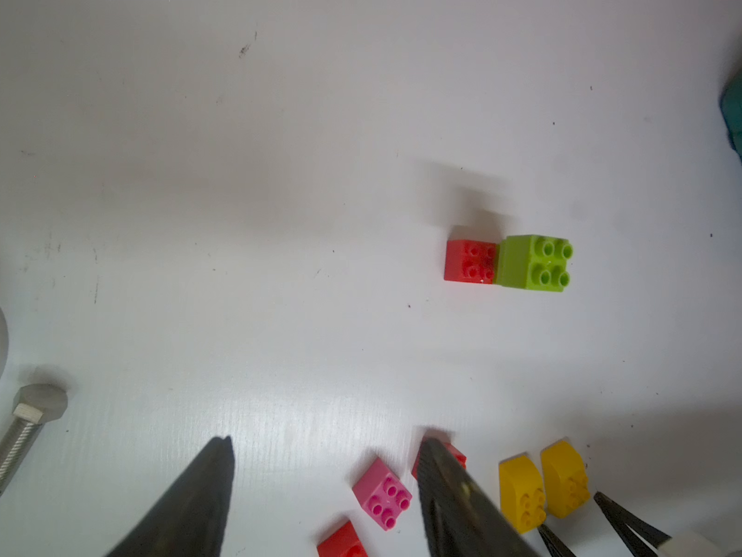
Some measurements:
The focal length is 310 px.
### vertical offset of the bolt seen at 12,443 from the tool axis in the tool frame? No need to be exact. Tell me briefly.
It's 6 cm down.

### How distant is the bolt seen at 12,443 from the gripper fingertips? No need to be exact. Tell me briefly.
I'd put it at 19 cm.

